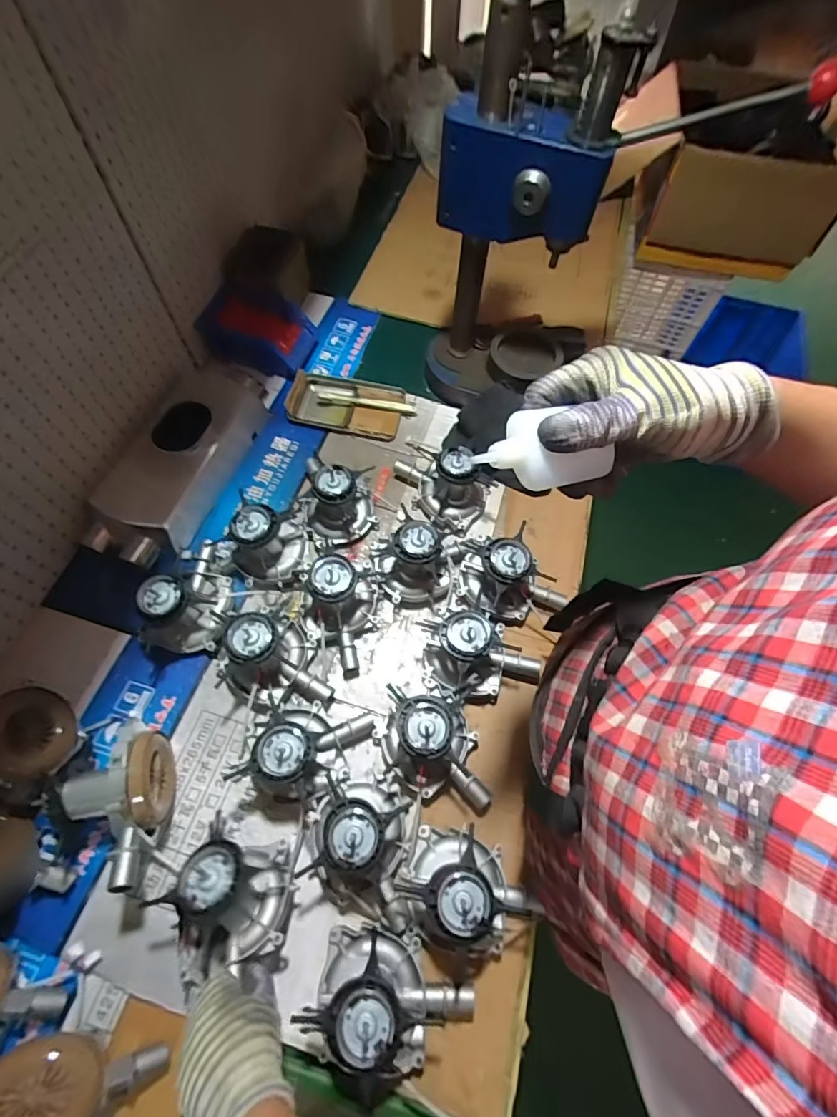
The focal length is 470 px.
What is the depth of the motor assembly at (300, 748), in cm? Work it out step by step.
Edges: (224, 778), (373, 717)
Physical size ≈ 19.0 cm
Apparent size = sqrt((373 - 224)^2 + (778 - 717)^2) = 161 px
Distance = focal length * physical size / apparent size = 470 * 19.0 / 161 = 55.5 cm
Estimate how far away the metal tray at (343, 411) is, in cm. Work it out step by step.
Edges: (289, 390), (416, 415)
Physical size ≈ 23.0 cm
Apparent size = sqrt((416 - 289)^2 + (415 - 390)^2) = 129 px
Distance = focal length * physical size / apparent size = 470 * 23.0 / 129 = 83.8 cm
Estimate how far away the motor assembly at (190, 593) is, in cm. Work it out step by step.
Edges: (210, 544), (210, 653)
Physical size ≈ 14.4 cm
Apparent size = 653 - 544 = 109 px
Distance = focal length * physical size / apparent size = 470 * 14.4 / 109 = 62.1 cm
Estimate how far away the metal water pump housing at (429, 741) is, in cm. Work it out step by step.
Edges: (389, 684), (485, 813)
Physical size ≈ 19.2 cm
Apparent size = sqrt((485 - 389)^2 + (813 - 684)^2) = 161 px
Distance = focal length * physical size / apparent size = 470 * 19.2 / 161 = 56.0 cm
